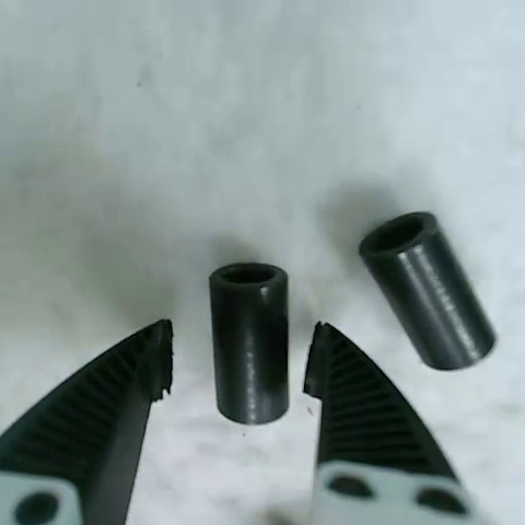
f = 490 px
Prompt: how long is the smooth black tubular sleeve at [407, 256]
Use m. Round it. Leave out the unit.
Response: 0.04

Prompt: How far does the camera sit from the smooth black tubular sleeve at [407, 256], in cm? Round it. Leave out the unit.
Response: 10

